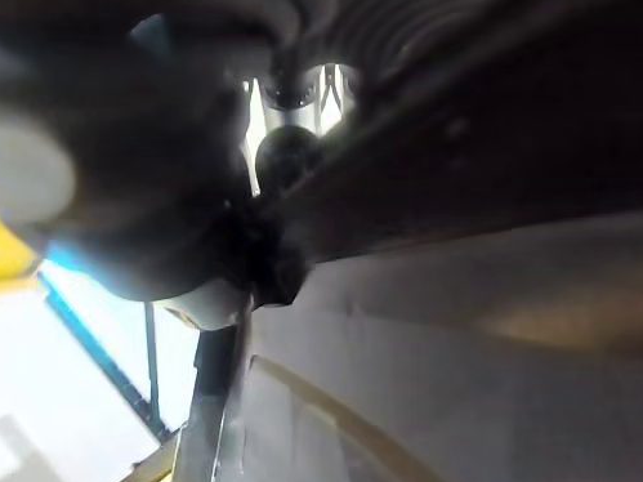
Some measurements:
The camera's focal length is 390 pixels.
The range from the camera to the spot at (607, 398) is 0.04 metres.
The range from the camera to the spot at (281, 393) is 0.09 metres.
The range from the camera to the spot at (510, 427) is 0.05 metres.
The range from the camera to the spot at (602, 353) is 0.04 metres.
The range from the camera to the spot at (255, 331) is 0.10 metres.
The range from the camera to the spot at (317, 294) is 0.08 metres.
